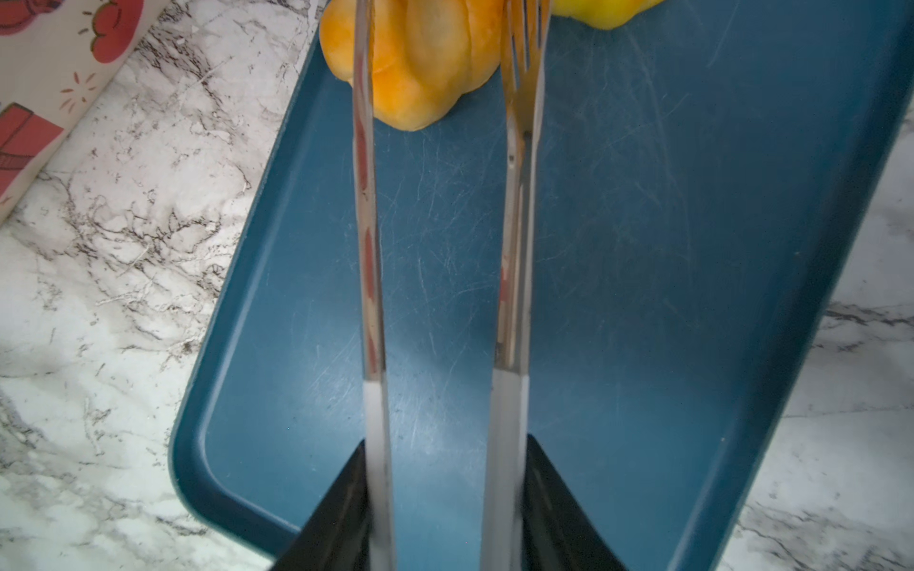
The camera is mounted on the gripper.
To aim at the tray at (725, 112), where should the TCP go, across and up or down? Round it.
Jog 14 centimetres to the right and 9 centimetres up.

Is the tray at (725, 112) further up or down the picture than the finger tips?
The tray at (725, 112) is further up in the picture.

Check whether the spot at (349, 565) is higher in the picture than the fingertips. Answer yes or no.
No.

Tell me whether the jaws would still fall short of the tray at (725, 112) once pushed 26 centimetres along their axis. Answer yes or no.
No

